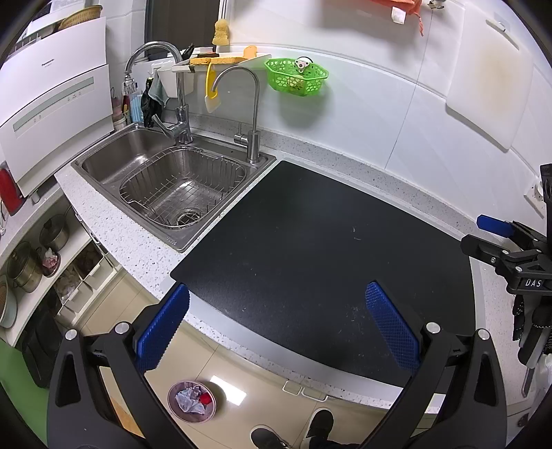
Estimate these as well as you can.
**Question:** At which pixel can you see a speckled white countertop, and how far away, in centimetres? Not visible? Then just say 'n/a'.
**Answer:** 131,241, 36.1 centimetres

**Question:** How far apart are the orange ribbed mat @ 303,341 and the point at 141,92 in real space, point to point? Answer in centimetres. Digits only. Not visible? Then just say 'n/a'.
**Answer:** n/a

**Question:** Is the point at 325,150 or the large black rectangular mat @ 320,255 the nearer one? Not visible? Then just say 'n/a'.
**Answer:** large black rectangular mat @ 320,255

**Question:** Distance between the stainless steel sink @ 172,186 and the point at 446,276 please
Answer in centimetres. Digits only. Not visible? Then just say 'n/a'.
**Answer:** 87.0

